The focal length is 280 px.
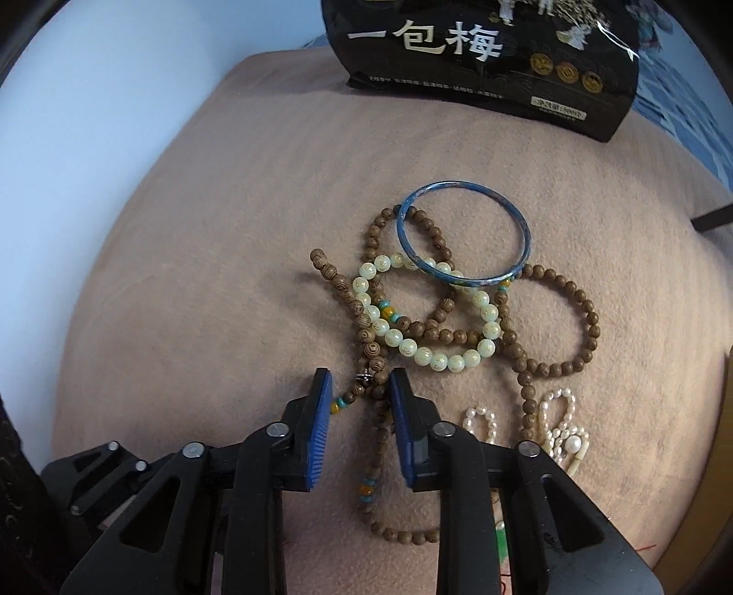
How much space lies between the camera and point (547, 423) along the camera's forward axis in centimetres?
9.5

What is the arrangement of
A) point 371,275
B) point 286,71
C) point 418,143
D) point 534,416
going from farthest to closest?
point 286,71 > point 418,143 > point 371,275 > point 534,416

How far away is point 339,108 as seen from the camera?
18.9cm

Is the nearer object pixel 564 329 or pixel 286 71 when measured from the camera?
pixel 564 329

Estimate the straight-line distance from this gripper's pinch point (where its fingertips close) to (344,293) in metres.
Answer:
0.042

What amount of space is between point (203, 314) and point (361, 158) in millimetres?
139

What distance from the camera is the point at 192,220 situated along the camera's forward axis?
0.187 meters

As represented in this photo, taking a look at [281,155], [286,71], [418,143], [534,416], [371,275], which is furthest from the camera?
[286,71]

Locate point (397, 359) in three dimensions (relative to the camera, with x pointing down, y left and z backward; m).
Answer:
(0.025, -0.016, -0.122)

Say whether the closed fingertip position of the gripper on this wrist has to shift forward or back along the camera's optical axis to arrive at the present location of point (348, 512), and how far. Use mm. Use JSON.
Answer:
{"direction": "back", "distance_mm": 26}

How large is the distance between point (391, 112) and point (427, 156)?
0.058m

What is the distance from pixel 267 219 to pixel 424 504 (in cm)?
17.8

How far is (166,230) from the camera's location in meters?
0.194

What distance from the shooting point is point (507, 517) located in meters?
0.052

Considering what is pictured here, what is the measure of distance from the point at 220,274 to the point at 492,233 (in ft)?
0.521

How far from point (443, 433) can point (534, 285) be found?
86mm

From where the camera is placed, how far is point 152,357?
15.6 centimetres

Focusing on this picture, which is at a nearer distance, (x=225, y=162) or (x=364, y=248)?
(x=364, y=248)

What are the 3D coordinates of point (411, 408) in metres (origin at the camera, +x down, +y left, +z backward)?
(0.034, -0.017, -0.087)

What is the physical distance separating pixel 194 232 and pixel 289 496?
7.34 inches

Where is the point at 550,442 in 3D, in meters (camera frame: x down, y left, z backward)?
(0.060, -0.083, -0.091)

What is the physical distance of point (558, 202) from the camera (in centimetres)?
12.5

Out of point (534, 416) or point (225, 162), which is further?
point (225, 162)

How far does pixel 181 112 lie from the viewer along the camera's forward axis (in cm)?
24.3

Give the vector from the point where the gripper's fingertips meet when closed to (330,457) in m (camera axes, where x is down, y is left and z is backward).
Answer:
(0.033, 0.014, 0.015)

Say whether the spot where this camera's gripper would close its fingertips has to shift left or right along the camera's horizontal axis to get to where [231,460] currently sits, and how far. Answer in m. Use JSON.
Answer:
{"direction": "left", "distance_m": 0.038}

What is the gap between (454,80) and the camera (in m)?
0.136
